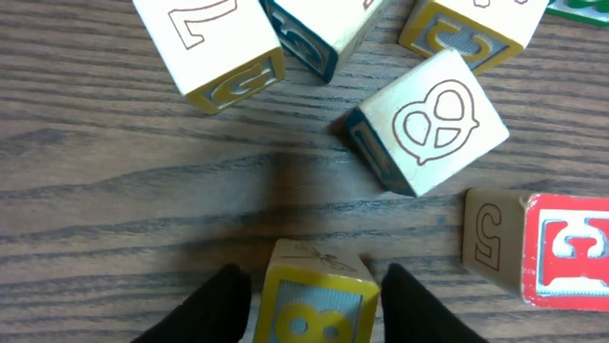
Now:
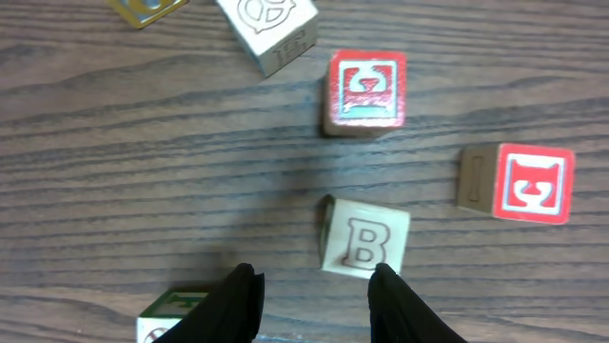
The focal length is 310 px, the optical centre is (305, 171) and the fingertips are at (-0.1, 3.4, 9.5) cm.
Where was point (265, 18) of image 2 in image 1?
[432, 142]
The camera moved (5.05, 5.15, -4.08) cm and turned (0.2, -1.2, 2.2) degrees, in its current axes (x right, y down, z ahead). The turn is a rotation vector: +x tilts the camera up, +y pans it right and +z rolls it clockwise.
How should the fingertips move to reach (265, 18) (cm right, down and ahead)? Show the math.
Match in image 1: (432, 142)
Lens distortion: small
Corrected for the turn = (432, 142) rotated by (-0.2, 1.2, -2.2) degrees = (438, 138)
Shift in x = 438 − 265 = 173 px
Pixels from centre = 438 − 305 = 133 px
Depth = (focal length × move right − pixels from centre × move ahead) / shift = (310 × 5.05 − 133 × (-4.08)) / 173 = (1565.5 − (-542.64)) / 173 = 2108.14 / 173 = 12.2 cm
Right of the camera = (x − centre x) × depth / focal length = (265 − 305) × 12.2 / 310 = -1.6 cm
Down from the camera = (y − centre y) × depth / focal length = (18 − 171) × 12.2 / 310 = -6.0 cm
From the fingertips = (right, down, depth) − fingertips = (-1.6, -6.0, 12.2) − (-0.1, 3.4, 9.5) = (-1.5, -9.4, 2.7) cm
Would closing now pinch that exact spot? no
